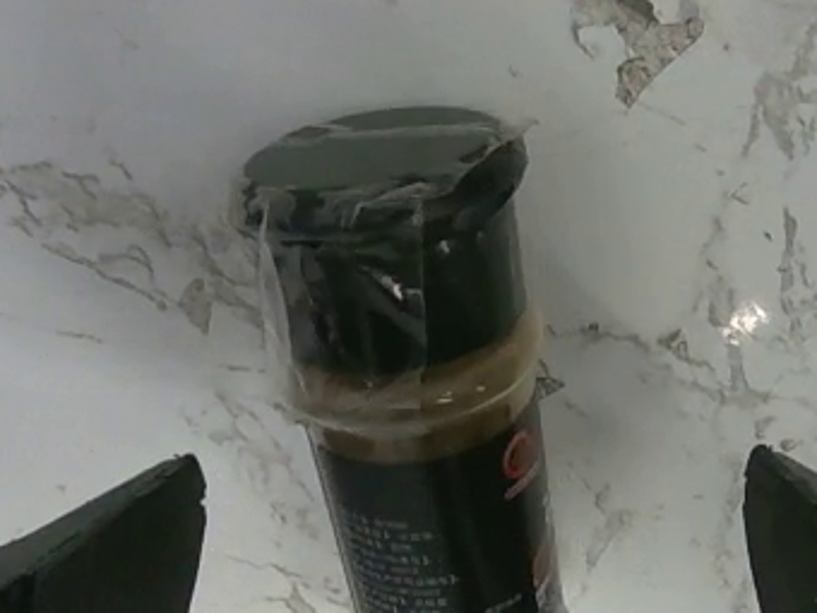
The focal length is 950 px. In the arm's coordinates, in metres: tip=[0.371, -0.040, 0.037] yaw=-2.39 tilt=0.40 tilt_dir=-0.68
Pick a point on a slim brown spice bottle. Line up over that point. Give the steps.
Slim brown spice bottle: pixel (380, 215)
Going straight down, the gripper lands at: (471, 474)
Error right in the picture ≈ -0.010 m
Error up in the picture ≈ 0.046 m
Picture right, in the arm's axes = (cos(yaw), sin(yaw)) = (cos(-2.39), sin(-2.39)) = (-0.731, -0.683)
Picture up, in the arm's axes = (-sin(yaw), cos(yaw)) = (0.683, -0.731)
Move = error right × picture right + error up × picture up = -0.010 × (-0.731, -0.683) + 0.046 × (0.683, -0.731) = (0.039, -0.027) m
Target = tip + move = (0.371, -0.040) + (0.039, -0.027) = (0.410, -0.067) m
Length of the move = √(0.039² + (-0.027)²) = 0.047 m
Already lined up (within 0.02 m)? 0.047 ≥ 0.02, so no
